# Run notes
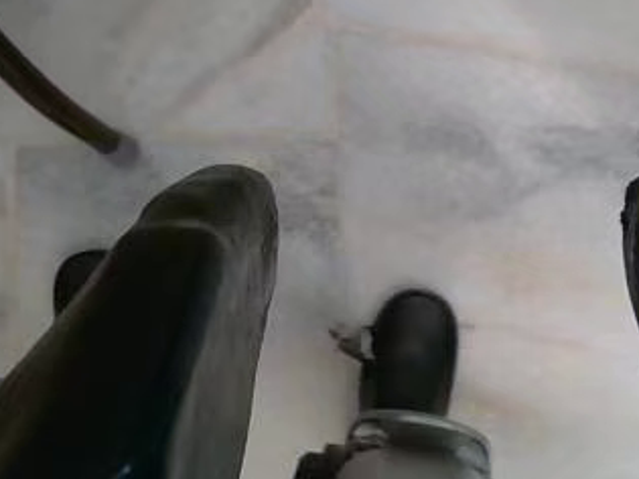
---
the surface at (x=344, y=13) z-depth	0.65 m
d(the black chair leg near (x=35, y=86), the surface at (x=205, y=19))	0.16 m
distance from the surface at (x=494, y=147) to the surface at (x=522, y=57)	0.08 m
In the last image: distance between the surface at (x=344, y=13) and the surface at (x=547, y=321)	0.30 m
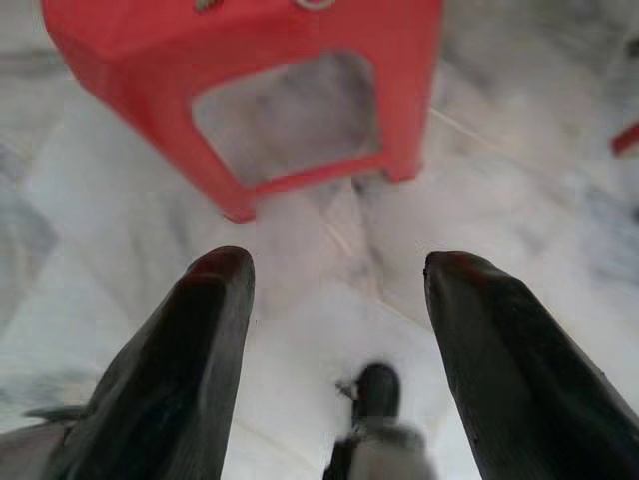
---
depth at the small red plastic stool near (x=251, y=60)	0.30 m
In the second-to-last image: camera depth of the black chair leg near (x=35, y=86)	0.57 m
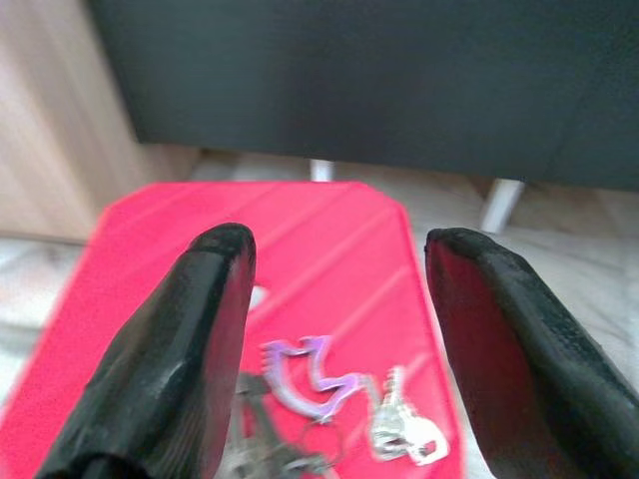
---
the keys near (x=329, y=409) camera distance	0.22 m
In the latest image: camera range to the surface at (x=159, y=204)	0.34 m
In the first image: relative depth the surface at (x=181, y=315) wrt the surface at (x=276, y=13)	-0.59 m
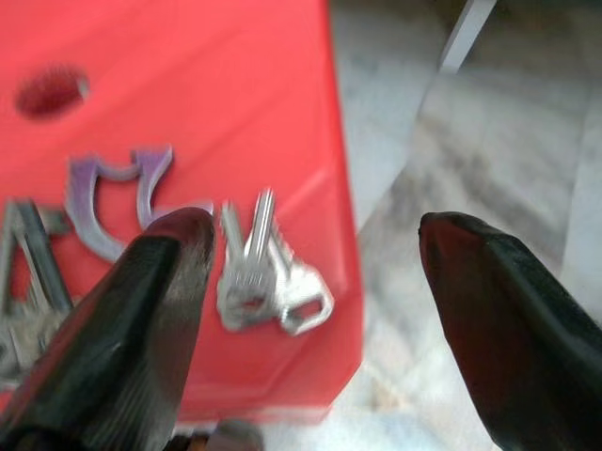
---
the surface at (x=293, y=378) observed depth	0.12 m
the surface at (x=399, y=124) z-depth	0.75 m
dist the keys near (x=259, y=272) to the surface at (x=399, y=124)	0.69 m
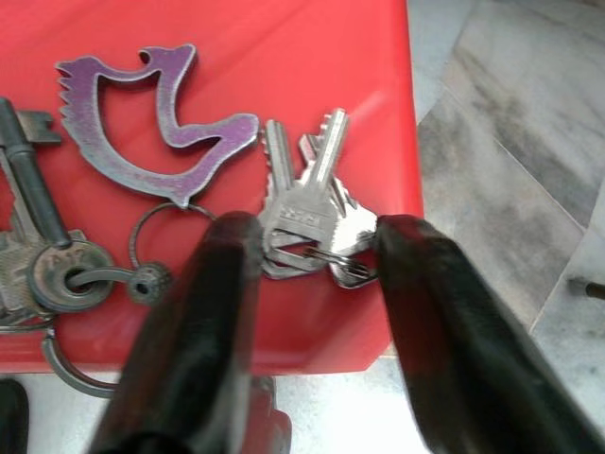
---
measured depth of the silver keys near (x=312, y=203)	0.11 m
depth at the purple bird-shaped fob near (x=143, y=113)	0.12 m
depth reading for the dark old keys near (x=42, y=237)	0.10 m
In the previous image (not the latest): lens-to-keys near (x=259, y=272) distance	0.12 m
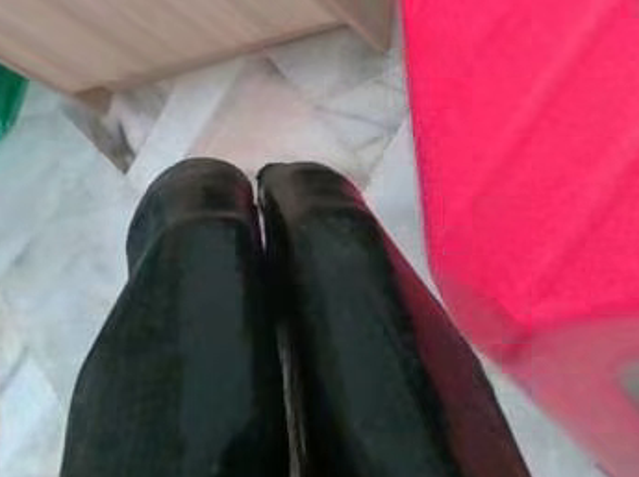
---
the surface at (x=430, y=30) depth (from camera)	0.40 m
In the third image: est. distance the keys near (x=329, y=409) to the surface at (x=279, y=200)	0.19 m
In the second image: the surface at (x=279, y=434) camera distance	0.65 m
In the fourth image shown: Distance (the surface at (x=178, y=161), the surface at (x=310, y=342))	0.08 m
